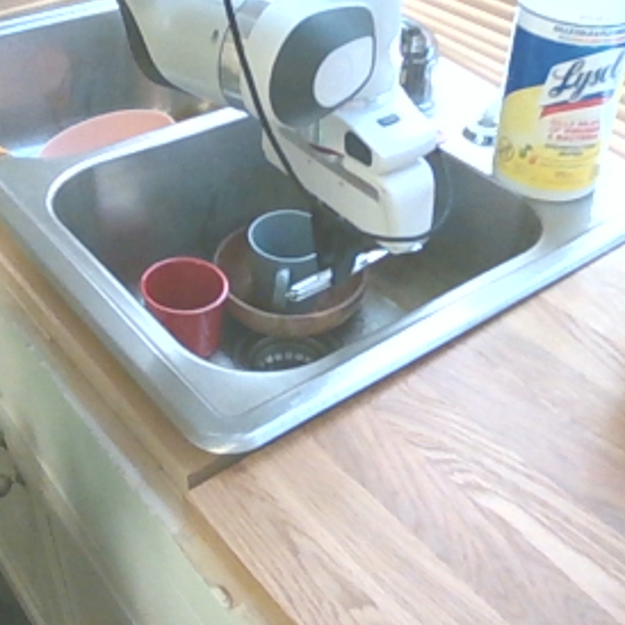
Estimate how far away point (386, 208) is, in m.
0.735
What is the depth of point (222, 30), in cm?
63.0
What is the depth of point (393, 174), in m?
0.714
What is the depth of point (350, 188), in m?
0.770
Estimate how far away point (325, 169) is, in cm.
79.2
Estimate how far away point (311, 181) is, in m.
0.819
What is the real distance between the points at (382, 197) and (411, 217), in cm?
3.0
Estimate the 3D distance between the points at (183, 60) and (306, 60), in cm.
10.0
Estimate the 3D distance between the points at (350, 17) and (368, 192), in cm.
17.1
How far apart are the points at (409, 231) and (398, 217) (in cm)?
1.9
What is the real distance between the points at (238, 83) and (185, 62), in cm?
5.0
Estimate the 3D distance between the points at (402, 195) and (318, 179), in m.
0.113
